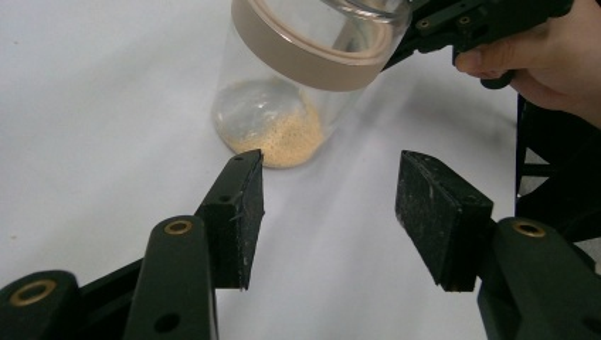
Q1. Compare the depth of the spot at pixel (435,40) and the spot at pixel (313,58). Which is farther?
(A) the spot at pixel (435,40)
(B) the spot at pixel (313,58)
A1. A

Q2. what depth is the little yellowish powder located at (279,138) at
(A) 33cm
(B) 18cm
(C) 5cm
(D) 9cm
A2. B

Q3. Which is closer to where the photo was taken from, the spot at pixel (109,289) or the spot at pixel (118,89)?
(A) the spot at pixel (109,289)
(B) the spot at pixel (118,89)
A3. A

Q4. I'm wondering how far the little yellowish powder located at (279,138) is from the spot at pixel (313,58).
(A) 18cm
(B) 6cm
(C) 32cm
(D) 10cm
A4. B

Q5. Work out how far the spot at pixel (262,245) is from the camera's viewpoint.
(A) 35cm
(B) 17cm
A5. B

Q6. What's the distance from my viewpoint to the spot at pixel (253,53)?
(A) 14cm
(B) 6cm
(C) 1cm
(D) 3cm
A6. A

Q7. What depth would a depth sensor at the camera report for the spot at pixel (474,92)?
(A) 47cm
(B) 16cm
(C) 23cm
(D) 33cm
A7. D

Q8. Next, the distance between the spot at pixel (118,89) and the spot at pixel (474,92).
(A) 68cm
(B) 34cm
A8. B

